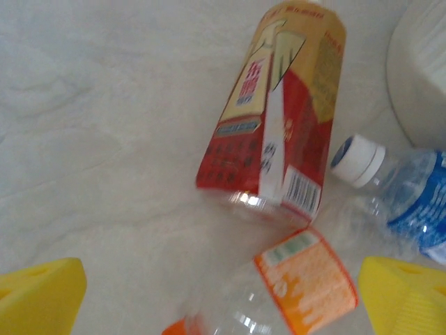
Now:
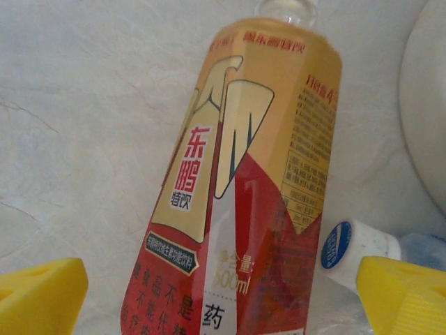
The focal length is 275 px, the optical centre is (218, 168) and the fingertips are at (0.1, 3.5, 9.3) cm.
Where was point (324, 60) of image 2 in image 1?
[335, 25]
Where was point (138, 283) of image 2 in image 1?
[211, 155]
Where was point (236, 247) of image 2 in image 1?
[283, 115]
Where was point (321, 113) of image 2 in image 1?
[333, 57]
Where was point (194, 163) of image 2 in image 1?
[253, 79]
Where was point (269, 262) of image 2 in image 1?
[302, 128]
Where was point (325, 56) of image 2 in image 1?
[336, 23]
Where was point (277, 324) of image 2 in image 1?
[306, 170]
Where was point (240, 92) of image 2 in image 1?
[285, 36]
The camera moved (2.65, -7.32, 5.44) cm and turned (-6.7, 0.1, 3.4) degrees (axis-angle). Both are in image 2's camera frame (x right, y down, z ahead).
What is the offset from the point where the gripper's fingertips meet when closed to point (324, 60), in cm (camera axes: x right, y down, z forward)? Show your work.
Same point in image 1: (335, 25)
Lens distortion: small
With the camera's turn undone = (335, 25) rotated by (6.7, -0.1, -3.4) degrees = (333, -26)
Disparity in y = -26 - 60 = -86 px
Pixels from centre = -26 - 168 = -194 px
Depth = (focal length · move down - pixels from centre · move ahead) / disparity = (275 · (-7.32) - (-194) · 5.44) / (-86) = (-2013 - (-1055.36)) / (-86) = -957.64 / (-86) = 11.1 cm
Right of the camera = (x - centre x) · depth / focal length = (324 - 218) · 11.1 / 275 = 4.3 cm
Down from the camera = (y - centre y) · depth / focal length = (60 - 168) · 11.1 / 275 = -4.4 cm
Offset = (right, down, depth) - fingertips = (4.3, -4.4, 11.1) - (0.1, 3.5, 9.3) = (4.2, -7.9, 1.8) cm
Would closing now pinch that exact spot? no
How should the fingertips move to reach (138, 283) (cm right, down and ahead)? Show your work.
Same point in image 1: (211, 155)
Lens distortion: small
With the camera's turn undone = (211, 155) rotated by (6.7, -0.1, -3.4) degrees = (209, 123)
Disparity in y = 123 - 283 = -160 px
Pixels from centre = 123 - 168 = -45 px
Depth = (focal length · move down - pixels from centre · move ahead) / disparity = (275 · (-7.32) - (-45) · 5.44) / (-160) = (-2013 - (-244.8)) / (-160) = -1768.2 / (-160) = 11.1 cm
Right of the camera = (x - centre x) · depth / focal length = (138 - 218) · 11.1 / 275 = -3.2 cm
Down from the camera = (y - centre y) · depth / focal length = (283 - 168) · 11.1 / 275 = 4.6 cm
Offset = (right, down, depth) - fingertips = (-3.2, 4.6, 11.1) - (0.1, 3.5, 9.3) = (-3.3, 1.1, 1.8) cm
Would closing now pinch that exact spot? maybe
